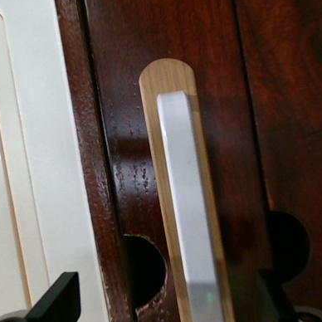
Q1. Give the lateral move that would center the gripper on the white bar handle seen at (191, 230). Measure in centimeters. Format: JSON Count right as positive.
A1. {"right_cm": 1.3}

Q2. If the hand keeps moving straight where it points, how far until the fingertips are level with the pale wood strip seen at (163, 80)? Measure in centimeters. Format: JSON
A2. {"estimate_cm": 2.1}

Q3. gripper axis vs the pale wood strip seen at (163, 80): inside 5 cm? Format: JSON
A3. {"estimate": false}

